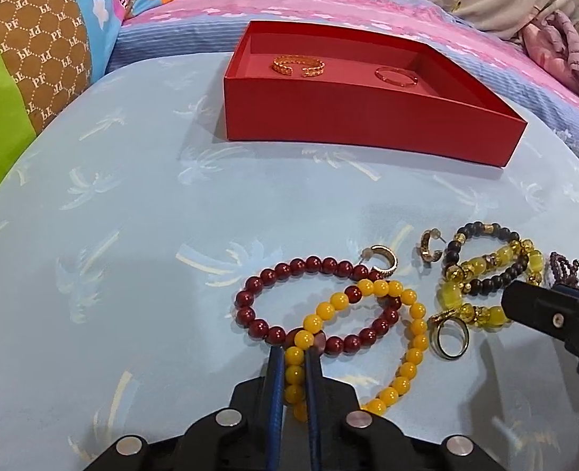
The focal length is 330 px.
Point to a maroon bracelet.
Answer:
(294,271)

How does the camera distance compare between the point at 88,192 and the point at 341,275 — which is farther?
the point at 88,192

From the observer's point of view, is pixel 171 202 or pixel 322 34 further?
pixel 322 34

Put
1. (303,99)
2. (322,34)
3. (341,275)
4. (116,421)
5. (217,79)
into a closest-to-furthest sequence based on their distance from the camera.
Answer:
(116,421), (341,275), (303,99), (217,79), (322,34)

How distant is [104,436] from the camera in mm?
94

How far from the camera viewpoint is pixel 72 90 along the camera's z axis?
29.7 centimetres

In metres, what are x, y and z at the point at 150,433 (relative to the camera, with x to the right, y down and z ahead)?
(-0.053, 0.073, 0.098)

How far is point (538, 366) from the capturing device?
12.3cm

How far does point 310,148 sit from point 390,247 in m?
0.098

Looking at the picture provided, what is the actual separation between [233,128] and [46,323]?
170mm

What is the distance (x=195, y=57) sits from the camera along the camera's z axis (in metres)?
0.382

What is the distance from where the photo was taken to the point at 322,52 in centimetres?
38.7

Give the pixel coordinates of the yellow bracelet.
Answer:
(404, 345)

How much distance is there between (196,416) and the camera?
4.15 inches

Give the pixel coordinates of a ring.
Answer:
(449, 342)

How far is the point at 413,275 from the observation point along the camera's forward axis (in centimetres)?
15.8

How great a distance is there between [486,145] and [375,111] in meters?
0.103

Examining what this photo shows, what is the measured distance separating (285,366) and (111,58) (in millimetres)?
547

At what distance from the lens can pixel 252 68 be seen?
1.115 feet

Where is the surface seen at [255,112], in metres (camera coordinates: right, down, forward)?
(-0.023, -0.084, 0.211)
